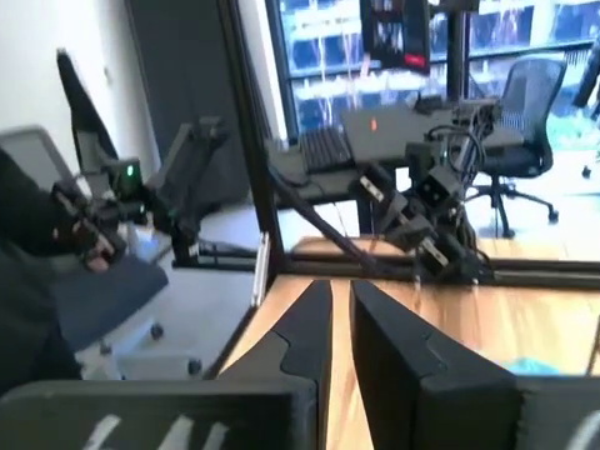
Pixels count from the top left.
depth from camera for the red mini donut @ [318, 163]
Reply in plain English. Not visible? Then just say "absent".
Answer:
absent
Find an office chair. Give the pixel, then the depth in meters. Not visible? Then just say "absent".
Answer:
[524, 106], 2.66 m
